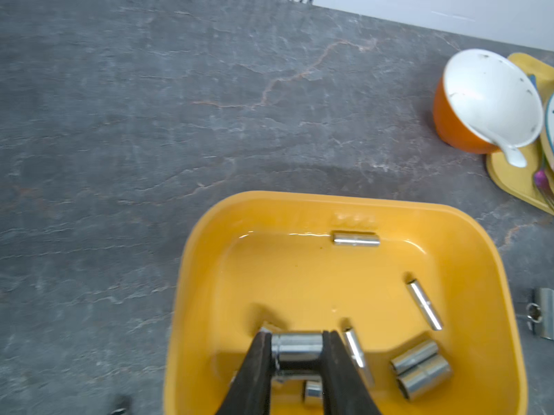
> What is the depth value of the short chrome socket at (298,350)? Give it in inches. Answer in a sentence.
In this image, the depth of the short chrome socket at (298,350) is roughly 3.2 in.
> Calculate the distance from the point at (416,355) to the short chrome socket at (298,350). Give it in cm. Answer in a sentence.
A string stretched from the point at (416,355) to the short chrome socket at (298,350) would measure 18.4 cm.
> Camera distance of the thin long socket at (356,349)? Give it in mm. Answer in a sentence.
From the lens, the thin long socket at (356,349) is about 199 mm away.
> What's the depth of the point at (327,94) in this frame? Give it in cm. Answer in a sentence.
Along the camera's viewing axis, the point at (327,94) is 28.6 cm out.
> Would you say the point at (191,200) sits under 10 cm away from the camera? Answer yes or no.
No.
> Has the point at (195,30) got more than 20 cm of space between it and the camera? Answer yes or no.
Yes.
